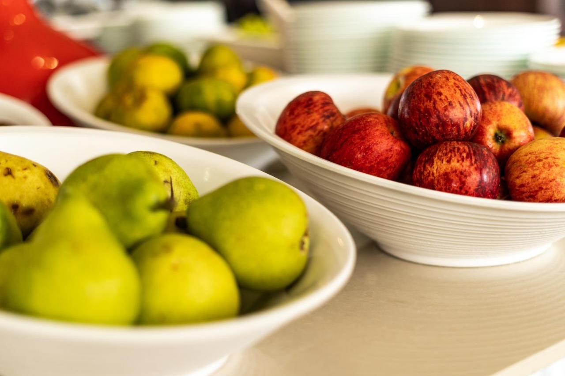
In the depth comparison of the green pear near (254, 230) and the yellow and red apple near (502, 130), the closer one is the green pear.
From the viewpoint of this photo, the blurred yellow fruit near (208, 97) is 99.4 cm away.
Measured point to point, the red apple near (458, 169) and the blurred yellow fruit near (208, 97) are 39.8 cm apart.
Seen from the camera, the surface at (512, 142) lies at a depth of 73.1 cm.
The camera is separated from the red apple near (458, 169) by 68.1 cm.
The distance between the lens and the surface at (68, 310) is 52.0 cm.
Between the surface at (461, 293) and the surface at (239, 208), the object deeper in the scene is the surface at (461, 293).
